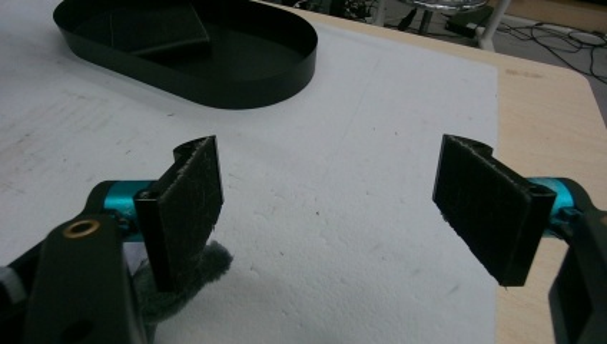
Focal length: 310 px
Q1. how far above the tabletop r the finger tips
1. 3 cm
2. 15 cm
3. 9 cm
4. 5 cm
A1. 3

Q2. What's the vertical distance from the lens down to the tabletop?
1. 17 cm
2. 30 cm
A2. 1

